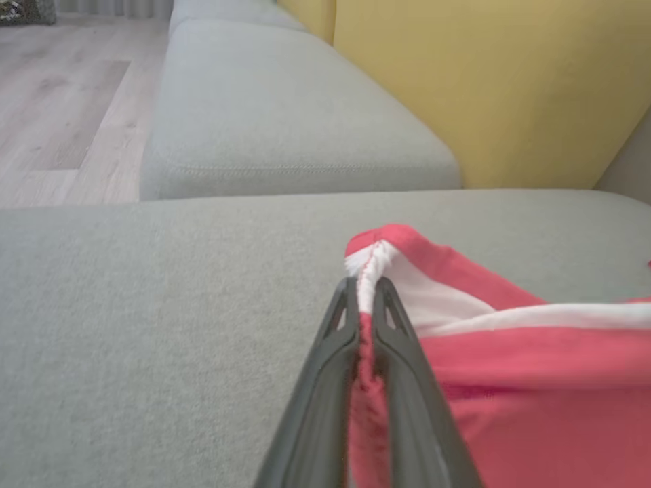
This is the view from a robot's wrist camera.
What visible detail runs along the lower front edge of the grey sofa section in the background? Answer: A line of stitching runs along its lower front edge.
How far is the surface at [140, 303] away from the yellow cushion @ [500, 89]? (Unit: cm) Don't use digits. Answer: sixty-five centimetres
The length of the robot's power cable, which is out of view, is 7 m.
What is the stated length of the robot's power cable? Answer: The stated length of the robot's power cable is 7 m.
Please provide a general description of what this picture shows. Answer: The picture shows a dark gripper at a piece of red and white fabric on a grey upholstered surface, with a yellow cushion and a light wood-look floor in the background.
